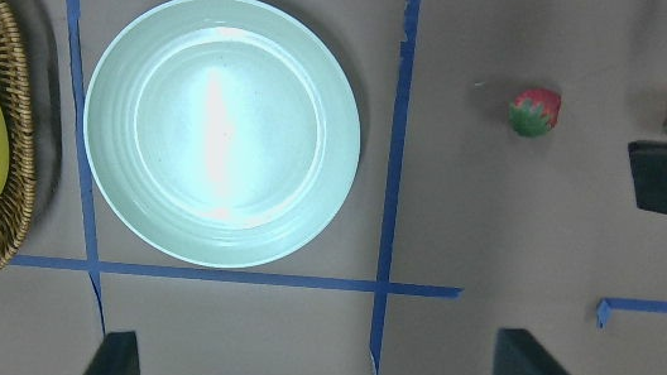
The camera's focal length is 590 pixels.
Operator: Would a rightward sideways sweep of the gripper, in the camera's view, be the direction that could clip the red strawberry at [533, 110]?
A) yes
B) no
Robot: A
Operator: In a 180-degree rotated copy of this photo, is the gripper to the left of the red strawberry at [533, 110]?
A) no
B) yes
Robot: A
